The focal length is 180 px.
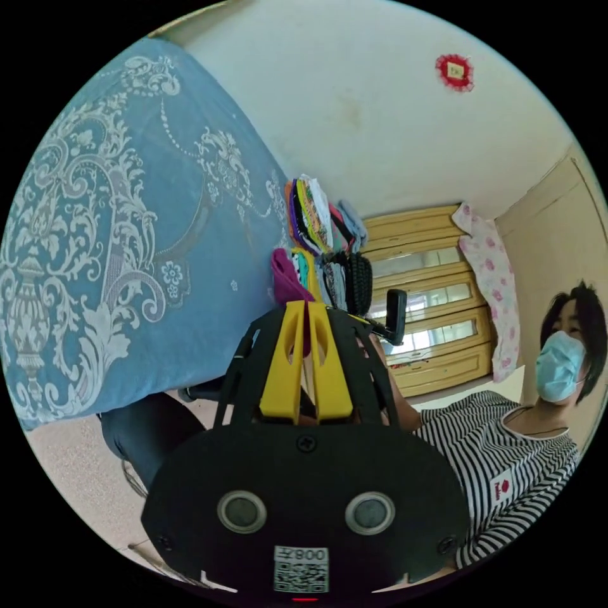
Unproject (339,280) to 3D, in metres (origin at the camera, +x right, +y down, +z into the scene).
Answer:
(0.374, -0.331, 2.000)

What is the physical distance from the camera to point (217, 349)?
51.2 cm

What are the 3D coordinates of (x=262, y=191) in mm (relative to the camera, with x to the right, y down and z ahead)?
(-305, -810, 1046)

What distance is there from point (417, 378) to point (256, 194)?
343.7cm

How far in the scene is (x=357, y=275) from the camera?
1852 millimetres

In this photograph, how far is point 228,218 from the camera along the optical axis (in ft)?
2.190

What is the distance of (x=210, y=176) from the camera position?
21.87 inches

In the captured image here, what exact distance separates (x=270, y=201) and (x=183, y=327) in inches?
44.23

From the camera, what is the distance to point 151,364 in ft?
0.975

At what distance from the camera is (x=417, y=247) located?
2580 millimetres

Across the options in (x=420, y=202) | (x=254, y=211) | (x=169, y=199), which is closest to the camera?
(x=169, y=199)

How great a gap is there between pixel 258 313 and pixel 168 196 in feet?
1.929

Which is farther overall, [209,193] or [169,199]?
[209,193]

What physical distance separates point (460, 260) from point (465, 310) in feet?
2.914

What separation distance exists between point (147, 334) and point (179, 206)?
1.311 feet

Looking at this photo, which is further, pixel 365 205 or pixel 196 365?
pixel 365 205

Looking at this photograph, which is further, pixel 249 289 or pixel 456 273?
pixel 456 273

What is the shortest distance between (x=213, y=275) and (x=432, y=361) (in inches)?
133.14

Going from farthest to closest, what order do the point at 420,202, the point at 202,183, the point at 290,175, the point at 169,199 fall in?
the point at 420,202, the point at 290,175, the point at 202,183, the point at 169,199

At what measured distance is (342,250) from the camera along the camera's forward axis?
227.9 cm

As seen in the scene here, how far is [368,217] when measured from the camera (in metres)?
2.831

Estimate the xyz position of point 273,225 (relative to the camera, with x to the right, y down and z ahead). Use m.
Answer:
(-0.232, -0.582, 1.137)

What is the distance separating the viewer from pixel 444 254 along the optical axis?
97.58 inches
